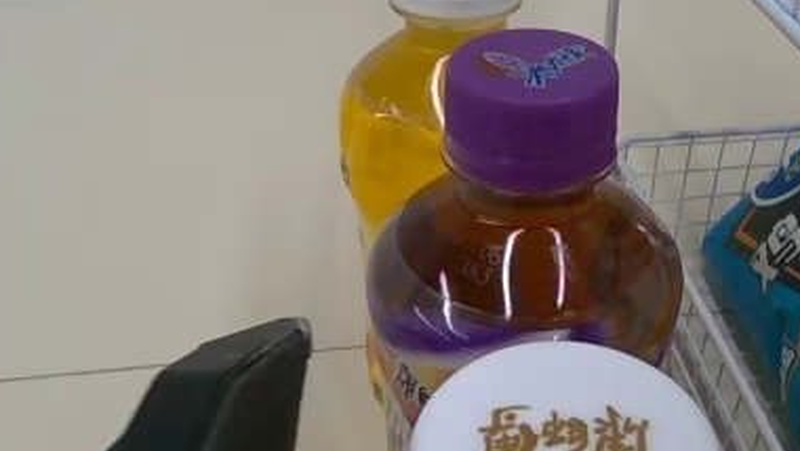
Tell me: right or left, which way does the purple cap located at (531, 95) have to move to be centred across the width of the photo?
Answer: left
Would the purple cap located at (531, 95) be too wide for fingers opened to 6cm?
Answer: no
